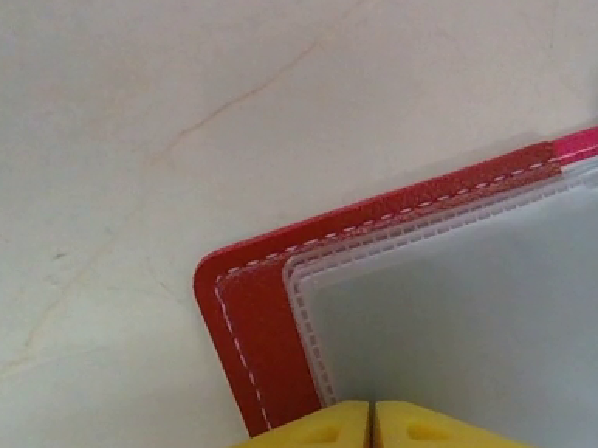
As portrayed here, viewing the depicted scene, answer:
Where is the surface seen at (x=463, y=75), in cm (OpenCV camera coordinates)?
(2.5, -2.2, 8.8)

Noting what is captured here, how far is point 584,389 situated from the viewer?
92mm

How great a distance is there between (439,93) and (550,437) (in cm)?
5.7

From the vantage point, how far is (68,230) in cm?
9.3

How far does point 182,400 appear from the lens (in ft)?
0.320

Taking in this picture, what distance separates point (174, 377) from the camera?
0.318ft

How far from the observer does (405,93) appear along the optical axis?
0.089 m

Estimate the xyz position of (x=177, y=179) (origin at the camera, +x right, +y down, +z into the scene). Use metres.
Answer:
(-0.018, -0.007, 0.091)

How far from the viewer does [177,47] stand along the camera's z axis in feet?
0.288

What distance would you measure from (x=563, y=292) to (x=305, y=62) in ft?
0.171

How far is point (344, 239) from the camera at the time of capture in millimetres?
91

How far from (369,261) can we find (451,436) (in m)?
0.027

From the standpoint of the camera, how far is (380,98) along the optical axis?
8.9 centimetres

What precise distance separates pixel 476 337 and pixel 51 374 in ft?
0.212

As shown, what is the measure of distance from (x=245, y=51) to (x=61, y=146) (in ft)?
0.097

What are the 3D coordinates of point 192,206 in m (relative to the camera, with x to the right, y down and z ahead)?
(-0.015, -0.003, 0.092)

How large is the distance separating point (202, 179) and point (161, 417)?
0.124 feet

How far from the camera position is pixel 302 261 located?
0.091 m
